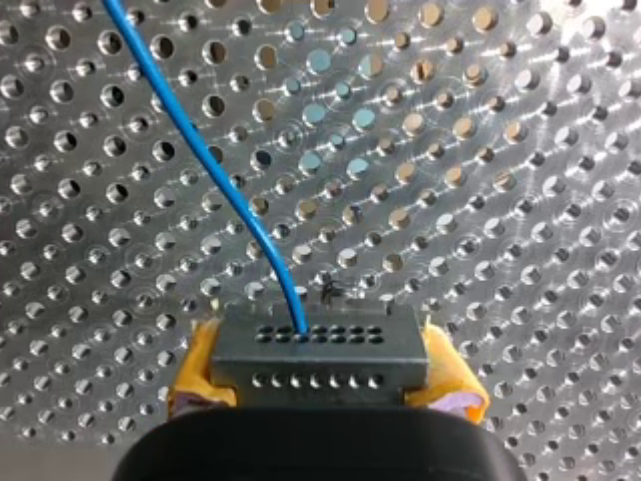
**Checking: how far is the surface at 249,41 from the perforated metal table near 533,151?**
12.1 centimetres

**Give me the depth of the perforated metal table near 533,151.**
24.6 centimetres

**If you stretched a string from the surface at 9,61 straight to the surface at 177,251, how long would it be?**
9.9 centimetres

